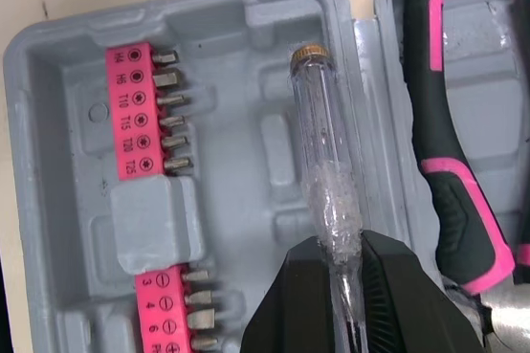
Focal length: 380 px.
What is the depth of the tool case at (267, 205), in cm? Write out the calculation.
True size ≈ 13.6 cm
Edge pixels: (21, 229), (428, 190)
Size in pixels = √((428 − 21)² + (229 − 190)²) = 409 px
Depth = focal length × true size / size in pixels = 380 × 13.6 / 409 = 12.6 cm
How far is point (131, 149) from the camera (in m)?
0.127
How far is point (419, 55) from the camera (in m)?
0.120
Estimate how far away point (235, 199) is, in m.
0.139
